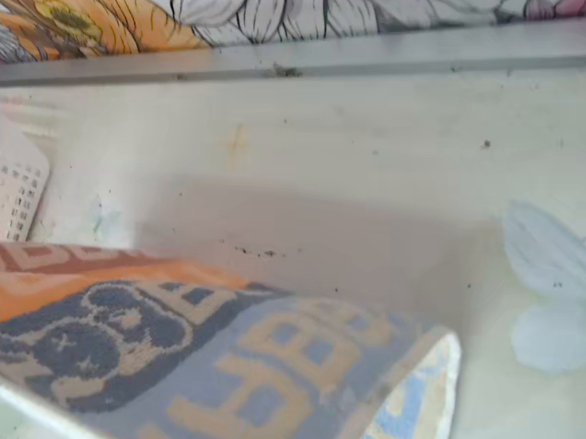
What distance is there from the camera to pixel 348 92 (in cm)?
35.5

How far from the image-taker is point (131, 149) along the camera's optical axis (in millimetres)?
431

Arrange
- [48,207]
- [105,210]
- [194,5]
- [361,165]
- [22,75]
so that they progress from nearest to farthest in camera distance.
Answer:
[361,165] → [194,5] → [105,210] → [48,207] → [22,75]

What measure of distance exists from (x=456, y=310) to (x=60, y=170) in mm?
378

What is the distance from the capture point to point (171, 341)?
0.182 m

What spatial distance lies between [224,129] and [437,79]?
157 mm

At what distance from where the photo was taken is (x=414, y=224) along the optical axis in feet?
1.026

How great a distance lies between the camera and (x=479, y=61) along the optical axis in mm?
335

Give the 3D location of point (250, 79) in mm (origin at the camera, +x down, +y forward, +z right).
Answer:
(-105, 397, -38)

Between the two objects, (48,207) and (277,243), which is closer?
(277,243)

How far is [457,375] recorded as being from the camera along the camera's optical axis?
282mm

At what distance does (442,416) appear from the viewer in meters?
0.278

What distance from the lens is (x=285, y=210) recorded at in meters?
0.350

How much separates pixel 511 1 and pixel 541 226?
0.132m

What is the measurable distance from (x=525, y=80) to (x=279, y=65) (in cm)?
17.6

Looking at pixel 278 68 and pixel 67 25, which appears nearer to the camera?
pixel 278 68

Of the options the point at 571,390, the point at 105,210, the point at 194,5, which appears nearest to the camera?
the point at 571,390

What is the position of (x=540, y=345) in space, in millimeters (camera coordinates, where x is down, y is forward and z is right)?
(61, 272, 123)

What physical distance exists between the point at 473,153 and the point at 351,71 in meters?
0.107

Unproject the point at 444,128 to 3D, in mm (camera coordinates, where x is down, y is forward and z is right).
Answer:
(-51, 321, 89)

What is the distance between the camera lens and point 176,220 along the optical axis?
38.7 centimetres

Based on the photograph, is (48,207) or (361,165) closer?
(361,165)

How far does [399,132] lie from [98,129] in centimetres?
28.6
